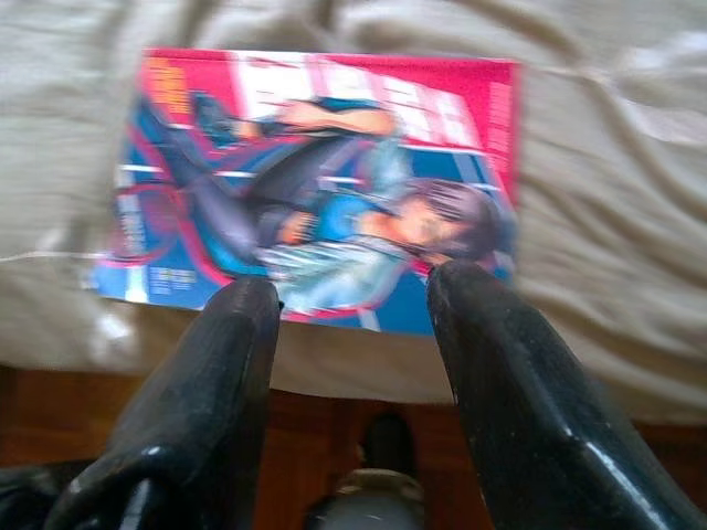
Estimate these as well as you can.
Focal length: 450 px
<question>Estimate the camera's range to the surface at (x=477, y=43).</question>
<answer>That's 240 millimeters.</answer>
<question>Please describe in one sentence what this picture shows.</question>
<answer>Two black gripper fingers extend toward a colourful illustrated book or magazine, which lies sideways on a beige fabric surface above a reddish-brown floor.</answer>
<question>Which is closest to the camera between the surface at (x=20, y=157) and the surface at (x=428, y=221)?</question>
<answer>Pretty sure it's the surface at (x=428, y=221).</answer>
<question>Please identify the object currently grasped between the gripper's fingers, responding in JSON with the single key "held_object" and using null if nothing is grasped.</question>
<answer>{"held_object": null}</answer>
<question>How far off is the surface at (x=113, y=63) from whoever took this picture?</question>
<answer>It's about 267 millimeters away.</answer>
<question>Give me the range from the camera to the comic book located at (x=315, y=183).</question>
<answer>Looks like 233 millimeters.</answer>
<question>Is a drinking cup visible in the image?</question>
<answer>No, there is no cup.</answer>
